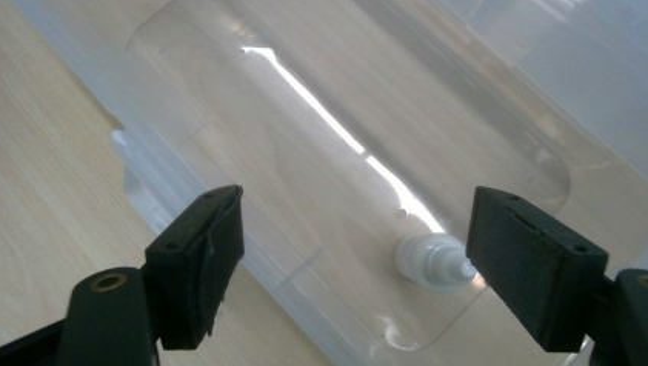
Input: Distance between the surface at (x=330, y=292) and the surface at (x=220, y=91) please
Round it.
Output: Approx. 16 centimetres.
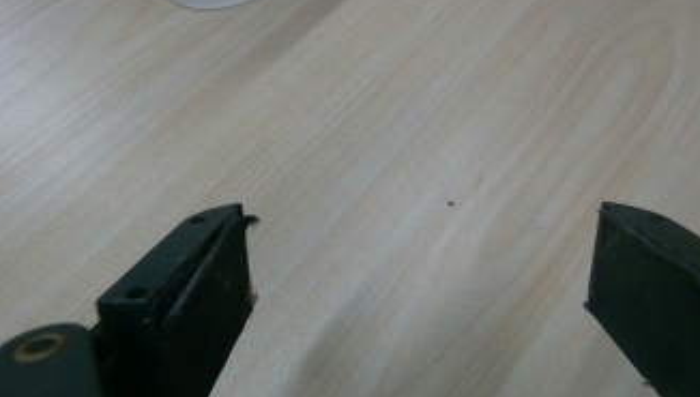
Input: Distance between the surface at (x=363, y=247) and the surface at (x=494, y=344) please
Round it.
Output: Approx. 5 centimetres.
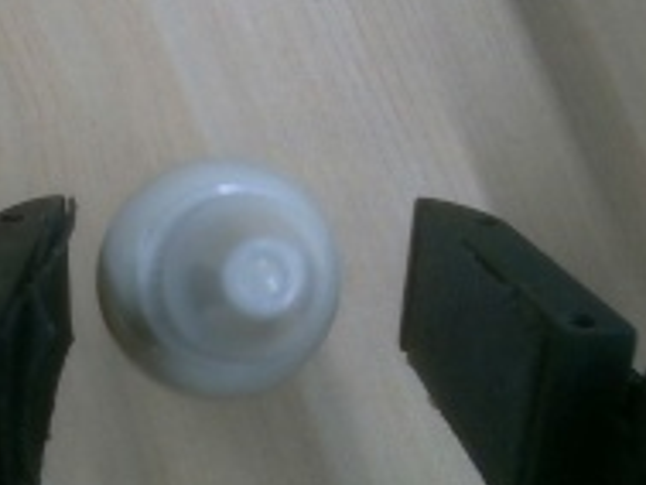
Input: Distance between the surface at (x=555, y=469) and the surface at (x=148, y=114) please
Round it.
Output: Approx. 9 centimetres.
